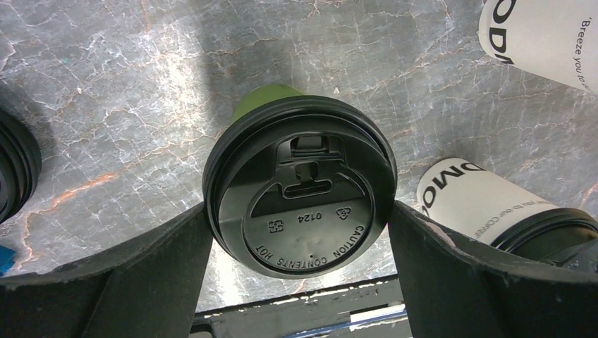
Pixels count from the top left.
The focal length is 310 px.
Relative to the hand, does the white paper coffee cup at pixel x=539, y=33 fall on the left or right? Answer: right
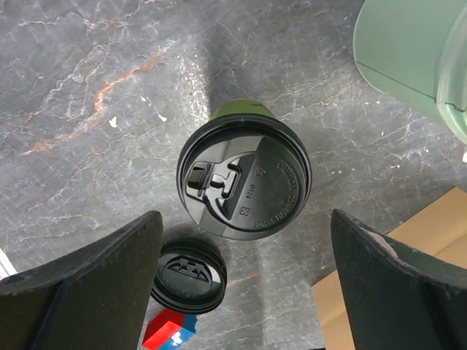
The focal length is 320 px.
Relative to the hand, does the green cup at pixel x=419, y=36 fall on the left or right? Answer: right
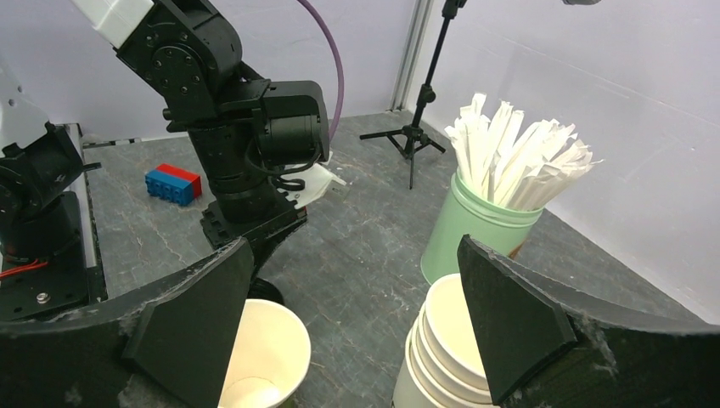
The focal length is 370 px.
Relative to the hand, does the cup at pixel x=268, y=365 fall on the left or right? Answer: left
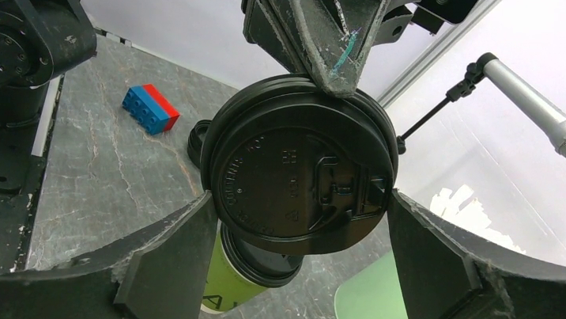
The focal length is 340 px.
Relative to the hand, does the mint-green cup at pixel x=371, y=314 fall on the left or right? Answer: right
